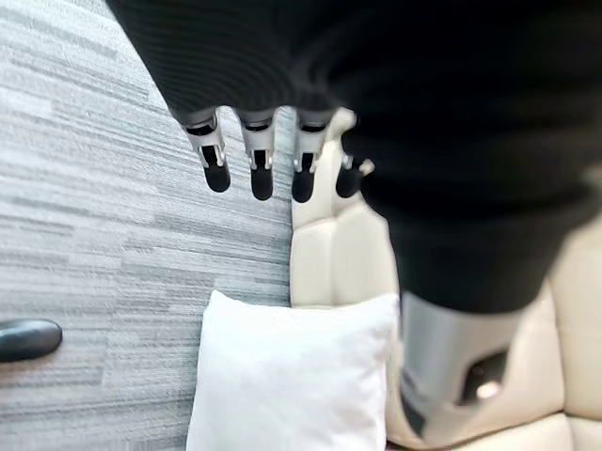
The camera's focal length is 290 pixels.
> Is the spot at pixel (97, 114) set back farther from the camera than the spot at pixel (334, 84)?
Yes
> Out of the spot at pixel (505, 366) and the spot at pixel (220, 218), which is closer in? Reply in plain English.
That's the spot at pixel (505, 366).
> The spot at pixel (334, 84) and the spot at pixel (505, 366): distance in cm? Reply in plain English.
Roughly 7 cm in a straight line.
